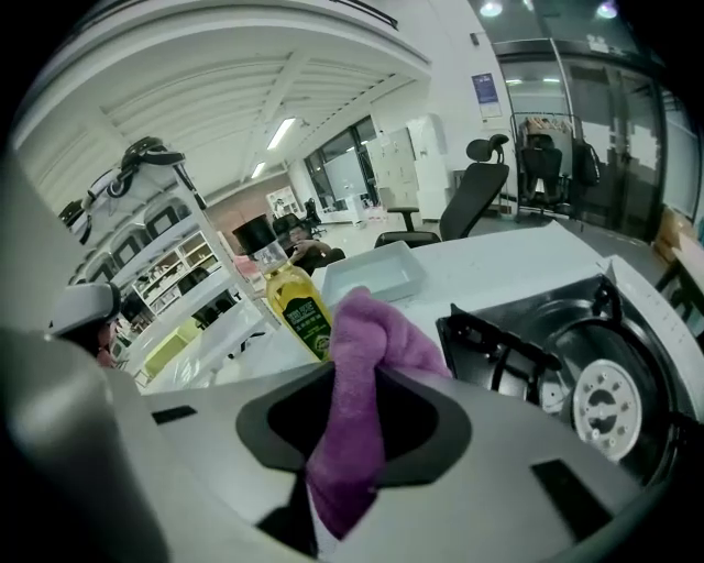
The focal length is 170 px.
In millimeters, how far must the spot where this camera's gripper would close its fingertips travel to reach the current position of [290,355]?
198

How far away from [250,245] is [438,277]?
29.7cm

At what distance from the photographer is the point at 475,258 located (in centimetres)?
29.5

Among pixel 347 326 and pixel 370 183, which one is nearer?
pixel 347 326

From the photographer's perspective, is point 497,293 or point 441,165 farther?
point 441,165

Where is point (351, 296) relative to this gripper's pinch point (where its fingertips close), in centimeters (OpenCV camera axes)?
(0.3, -4.4, 1.1)

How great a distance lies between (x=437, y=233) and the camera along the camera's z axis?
89.02 inches

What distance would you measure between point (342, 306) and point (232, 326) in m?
1.43

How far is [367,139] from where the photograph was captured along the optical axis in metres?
3.11

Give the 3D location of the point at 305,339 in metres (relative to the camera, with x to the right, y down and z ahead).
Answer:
(-0.057, 0.063, 0.176)

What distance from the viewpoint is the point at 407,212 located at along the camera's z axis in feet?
3.85

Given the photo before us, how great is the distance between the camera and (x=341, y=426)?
0.08 m

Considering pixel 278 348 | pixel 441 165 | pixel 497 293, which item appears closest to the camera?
pixel 497 293

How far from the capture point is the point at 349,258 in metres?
0.40

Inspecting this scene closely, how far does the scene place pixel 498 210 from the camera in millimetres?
1936

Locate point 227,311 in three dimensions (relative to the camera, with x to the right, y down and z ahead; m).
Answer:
(-1.260, 0.279, 1.370)

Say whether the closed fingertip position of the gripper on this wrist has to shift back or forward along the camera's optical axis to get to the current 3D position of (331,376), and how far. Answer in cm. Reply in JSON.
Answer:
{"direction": "back", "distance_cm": 2.1}

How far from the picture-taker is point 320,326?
0.18 metres

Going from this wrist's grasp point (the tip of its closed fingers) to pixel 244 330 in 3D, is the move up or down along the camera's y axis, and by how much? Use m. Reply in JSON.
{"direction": "down", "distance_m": 0.278}

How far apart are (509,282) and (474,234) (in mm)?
2139

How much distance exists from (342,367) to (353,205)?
4388 millimetres

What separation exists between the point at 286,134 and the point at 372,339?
4.87 m

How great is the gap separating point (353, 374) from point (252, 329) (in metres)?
1.21

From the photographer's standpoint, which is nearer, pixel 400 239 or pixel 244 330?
pixel 400 239

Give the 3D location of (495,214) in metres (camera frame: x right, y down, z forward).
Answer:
(2.153, -1.059, 2.027)

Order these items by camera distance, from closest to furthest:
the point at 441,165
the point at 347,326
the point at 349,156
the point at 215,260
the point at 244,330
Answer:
the point at 347,326
the point at 244,330
the point at 441,165
the point at 349,156
the point at 215,260

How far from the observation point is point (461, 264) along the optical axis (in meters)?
0.30
